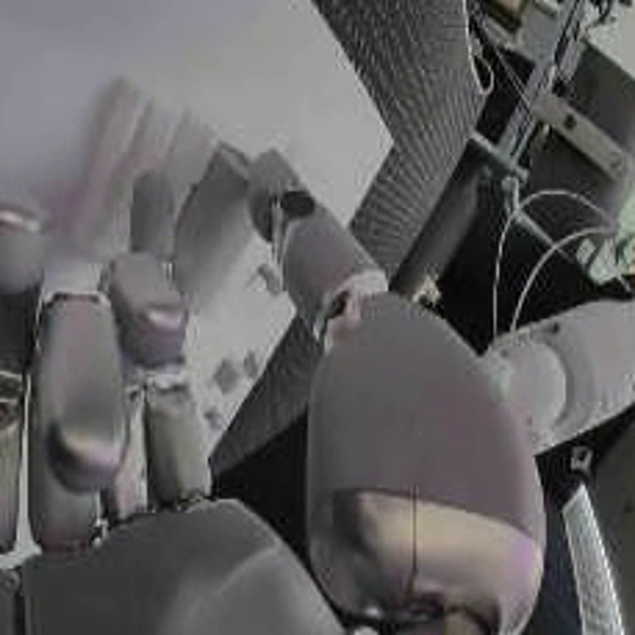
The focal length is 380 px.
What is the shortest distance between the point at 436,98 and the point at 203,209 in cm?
34.8

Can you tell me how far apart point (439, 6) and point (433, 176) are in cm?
30.0

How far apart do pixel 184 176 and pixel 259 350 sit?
0.667ft

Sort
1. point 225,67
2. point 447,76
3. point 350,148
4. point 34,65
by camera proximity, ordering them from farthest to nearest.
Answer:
point 447,76 → point 350,148 → point 225,67 → point 34,65

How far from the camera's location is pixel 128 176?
0.415 feet

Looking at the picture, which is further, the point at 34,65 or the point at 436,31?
the point at 436,31

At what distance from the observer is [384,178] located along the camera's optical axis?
15.23 inches

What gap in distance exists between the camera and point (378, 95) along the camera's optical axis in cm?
27.5

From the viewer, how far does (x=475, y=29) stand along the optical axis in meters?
1.066

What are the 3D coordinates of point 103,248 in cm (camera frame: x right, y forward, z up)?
(-8.7, 13.5, 2.3)

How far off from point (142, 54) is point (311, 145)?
0.440ft

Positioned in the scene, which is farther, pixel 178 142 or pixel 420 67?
pixel 420 67

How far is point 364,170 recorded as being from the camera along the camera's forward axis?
1.047ft

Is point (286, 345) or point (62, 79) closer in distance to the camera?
point (62, 79)

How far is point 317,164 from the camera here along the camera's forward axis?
243 millimetres

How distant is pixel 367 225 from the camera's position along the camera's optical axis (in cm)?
42.5

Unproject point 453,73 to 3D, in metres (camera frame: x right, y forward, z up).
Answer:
(0.168, 0.392, 0.218)

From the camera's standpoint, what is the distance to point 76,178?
0.354ft

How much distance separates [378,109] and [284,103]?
135 millimetres

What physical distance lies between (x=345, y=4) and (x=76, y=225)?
171 millimetres

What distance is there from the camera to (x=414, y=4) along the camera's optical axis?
0.242 metres

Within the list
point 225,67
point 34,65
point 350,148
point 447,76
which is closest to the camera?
point 34,65

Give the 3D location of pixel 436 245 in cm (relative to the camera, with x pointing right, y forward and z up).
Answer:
(49.5, 151.5, 22.8)
